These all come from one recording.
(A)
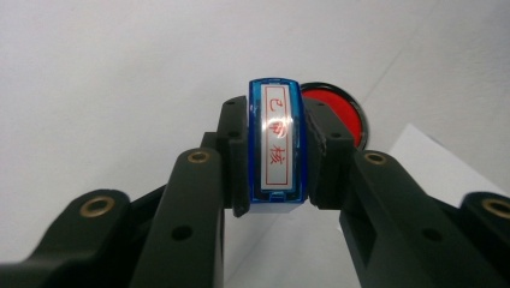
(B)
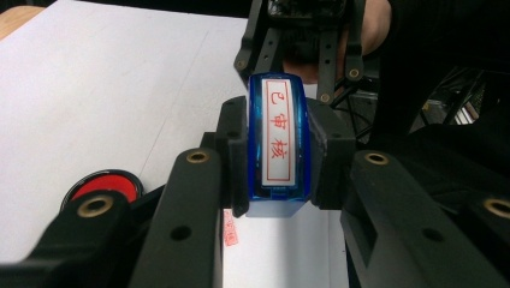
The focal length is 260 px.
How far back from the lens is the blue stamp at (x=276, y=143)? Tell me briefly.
Depth: 97 millimetres.
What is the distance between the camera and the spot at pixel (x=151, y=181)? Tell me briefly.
About 255 millimetres from the camera.
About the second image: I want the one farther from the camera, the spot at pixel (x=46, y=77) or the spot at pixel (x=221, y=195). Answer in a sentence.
I think the spot at pixel (x=46, y=77).
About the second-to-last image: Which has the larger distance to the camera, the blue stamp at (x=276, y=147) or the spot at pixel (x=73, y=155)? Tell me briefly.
the spot at pixel (x=73, y=155)
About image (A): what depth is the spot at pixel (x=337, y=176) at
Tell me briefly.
Somewhere near 89 millimetres.
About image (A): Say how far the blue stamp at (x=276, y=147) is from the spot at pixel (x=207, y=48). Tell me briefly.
Estimated: 143 millimetres.
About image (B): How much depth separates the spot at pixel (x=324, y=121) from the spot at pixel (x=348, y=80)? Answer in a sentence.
Depth difference is 64 millimetres.
